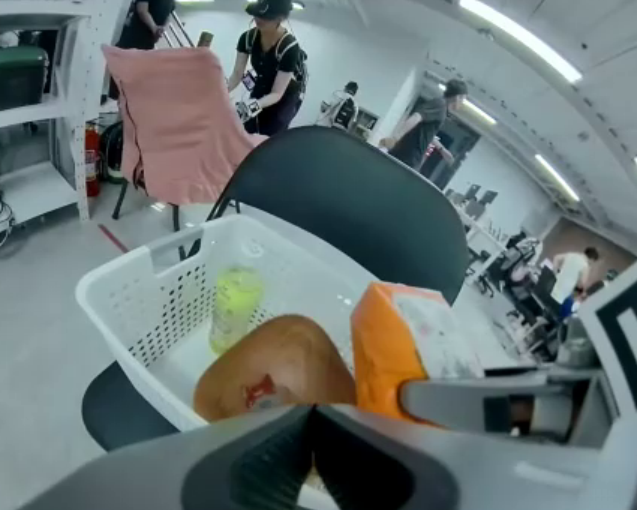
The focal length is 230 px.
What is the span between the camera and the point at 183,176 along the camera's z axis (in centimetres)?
78.2

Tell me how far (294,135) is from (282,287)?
25.5 centimetres

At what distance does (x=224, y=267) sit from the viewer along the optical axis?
13.89 inches

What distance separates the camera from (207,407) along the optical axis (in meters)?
0.23

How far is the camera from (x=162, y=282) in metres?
0.23

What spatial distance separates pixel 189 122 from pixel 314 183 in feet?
2.02

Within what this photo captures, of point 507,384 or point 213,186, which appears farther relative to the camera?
point 213,186

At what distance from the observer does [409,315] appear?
0.578 ft

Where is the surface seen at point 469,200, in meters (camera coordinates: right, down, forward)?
(2.549, -0.994, 3.481)

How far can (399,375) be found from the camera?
0.472 feet

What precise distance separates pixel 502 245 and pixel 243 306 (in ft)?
11.52

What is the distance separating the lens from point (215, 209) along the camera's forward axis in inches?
14.95

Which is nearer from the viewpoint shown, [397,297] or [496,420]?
[496,420]

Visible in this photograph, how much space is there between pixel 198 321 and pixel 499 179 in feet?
20.40

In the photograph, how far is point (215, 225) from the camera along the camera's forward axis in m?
0.29

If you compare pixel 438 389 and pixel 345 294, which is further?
pixel 345 294

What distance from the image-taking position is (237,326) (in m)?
0.30

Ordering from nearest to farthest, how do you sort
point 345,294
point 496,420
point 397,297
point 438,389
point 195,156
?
point 496,420, point 438,389, point 397,297, point 345,294, point 195,156

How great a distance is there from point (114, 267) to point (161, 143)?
0.80 meters

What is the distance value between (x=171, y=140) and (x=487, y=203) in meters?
3.56

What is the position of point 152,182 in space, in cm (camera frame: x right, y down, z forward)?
(-67.1, -32.1, 79.5)

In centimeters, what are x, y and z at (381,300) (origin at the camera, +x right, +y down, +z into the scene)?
(5.4, 3.8, 18.8)

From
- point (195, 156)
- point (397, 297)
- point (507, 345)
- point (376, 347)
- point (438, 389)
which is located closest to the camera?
point (438, 389)
